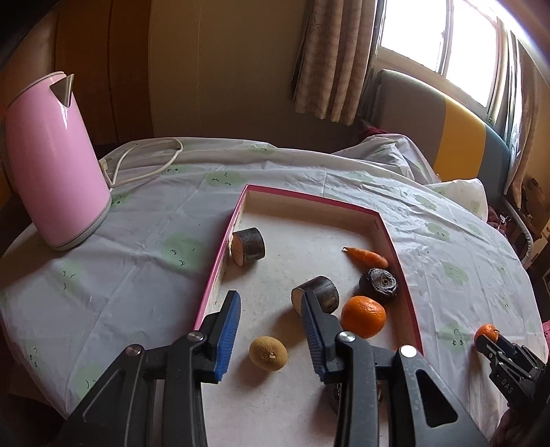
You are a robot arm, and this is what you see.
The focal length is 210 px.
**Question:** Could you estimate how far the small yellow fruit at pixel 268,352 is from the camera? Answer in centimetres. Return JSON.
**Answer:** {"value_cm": 13.3}

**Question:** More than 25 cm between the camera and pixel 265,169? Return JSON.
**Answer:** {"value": true}

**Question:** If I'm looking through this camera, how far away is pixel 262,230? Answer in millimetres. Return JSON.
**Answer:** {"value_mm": 249}

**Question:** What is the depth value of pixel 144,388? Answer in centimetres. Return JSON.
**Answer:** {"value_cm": 5.1}

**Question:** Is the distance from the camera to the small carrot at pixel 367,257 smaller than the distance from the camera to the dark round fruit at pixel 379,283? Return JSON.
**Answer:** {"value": false}

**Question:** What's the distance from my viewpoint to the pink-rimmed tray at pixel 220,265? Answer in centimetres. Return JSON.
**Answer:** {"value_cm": 18.6}

